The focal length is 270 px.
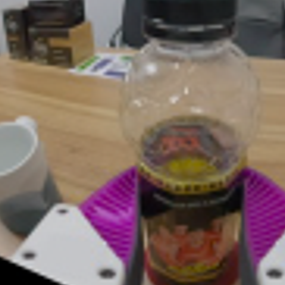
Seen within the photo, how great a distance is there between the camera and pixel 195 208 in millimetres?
115

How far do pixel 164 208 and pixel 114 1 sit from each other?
1904 millimetres

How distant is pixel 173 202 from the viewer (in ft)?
0.379

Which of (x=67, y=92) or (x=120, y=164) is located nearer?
(x=120, y=164)

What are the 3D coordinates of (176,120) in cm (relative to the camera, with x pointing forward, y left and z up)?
(9.4, -1.2, 0.7)

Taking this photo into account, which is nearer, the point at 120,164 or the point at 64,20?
the point at 120,164

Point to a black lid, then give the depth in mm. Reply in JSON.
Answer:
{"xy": [189, 13], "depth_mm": 82}

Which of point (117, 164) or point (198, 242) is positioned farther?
point (117, 164)

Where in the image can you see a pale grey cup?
(11, 167)

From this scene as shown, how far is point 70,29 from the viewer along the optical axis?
0.576 meters

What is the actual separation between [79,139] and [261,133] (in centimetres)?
27.1

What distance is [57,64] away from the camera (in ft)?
2.122

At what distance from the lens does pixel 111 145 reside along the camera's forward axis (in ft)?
1.290

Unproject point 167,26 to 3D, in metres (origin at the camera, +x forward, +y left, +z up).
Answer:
(0.087, -0.008, 0.039)

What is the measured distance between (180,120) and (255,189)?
0.177ft

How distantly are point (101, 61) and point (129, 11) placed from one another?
97.5cm

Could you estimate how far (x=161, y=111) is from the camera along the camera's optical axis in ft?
0.314

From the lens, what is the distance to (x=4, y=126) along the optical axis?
10.82 inches

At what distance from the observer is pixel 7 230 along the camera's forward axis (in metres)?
0.274
